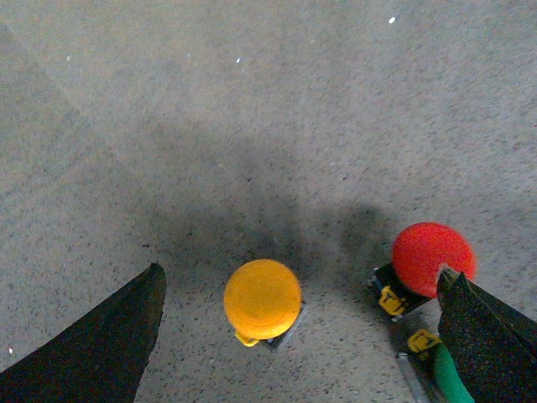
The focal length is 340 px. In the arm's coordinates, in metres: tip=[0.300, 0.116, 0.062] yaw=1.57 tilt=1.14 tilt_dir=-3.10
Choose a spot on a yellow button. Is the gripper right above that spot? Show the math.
Yellow button: at (262, 299)
Where the gripper would land: (298, 360)
Offset right in the picture ≈ -0.015 m
Offset up in the picture ≈ 0.011 m
Picture right, in the arm's axes = (cos(yaw), sin(yaw)) = (cos(1.57), sin(1.57)) = (0.001, 1.000)
Picture up, in the arm's axes = (-sin(yaw), cos(yaw)) = (-1.000, 0.001)
Move = offset right · picture right + offset up · picture up = -0.015 · (0.001, 1.000) + 0.011 · (-1.000, 0.001) = (-0.011, -0.015) m
Goal = tip + move = (0.300, 0.116) + (-0.011, -0.015) = (0.289, 0.101) m
Distance to move = √((-0.011)² + (-0.015)²) = 0.019 m
Lined up (within 0.02 m)? 0.019 < 0.02, so yes
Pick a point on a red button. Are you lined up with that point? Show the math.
Red button: at (432, 259)
Where the gripper would land: (298, 360)
Offset right in the picture ≈ 0.068 m
Offset up in the picture ≈ 0.032 m
Picture right, in the arm's axes = (cos(yaw), sin(yaw)) = (cos(1.57), sin(1.57)) = (0.001, 1.000)
Picture up, in the arm's axes = (-sin(yaw), cos(yaw)) = (-1.000, 0.001)
Move = offset right · picture right + offset up · picture up = 0.068 · (0.001, 1.000) + 0.032 · (-1.000, 0.001) = (-0.032, 0.068) m
Goal = tip + move = (0.300, 0.116) + (-0.032, 0.068) = (0.268, 0.184) m
Distance to move = √((-0.032)² + 0.068²) = 0.075 m
Lined up (within 0.02 m)? 0.075 ≥ 0.02, so no
